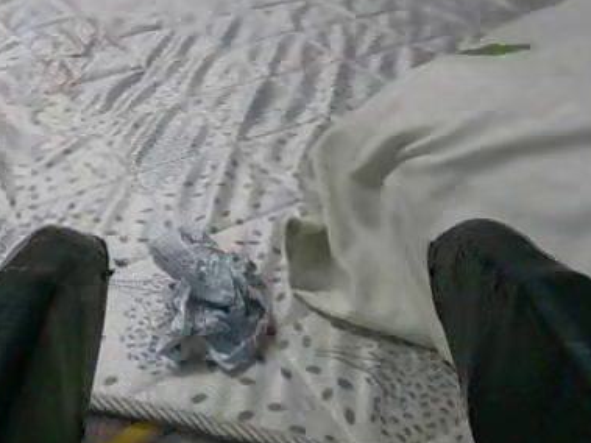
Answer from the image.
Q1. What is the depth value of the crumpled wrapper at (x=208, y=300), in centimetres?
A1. approximately 36.1 centimetres

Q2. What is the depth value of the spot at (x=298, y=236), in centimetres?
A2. approximately 39.2 centimetres

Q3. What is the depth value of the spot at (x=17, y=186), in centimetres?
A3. approximately 49.1 centimetres

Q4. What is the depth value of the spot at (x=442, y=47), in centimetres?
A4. approximately 72.8 centimetres

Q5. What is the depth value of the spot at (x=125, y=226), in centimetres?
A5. approximately 45.3 centimetres

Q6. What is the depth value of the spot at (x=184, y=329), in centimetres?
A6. approximately 35.0 centimetres

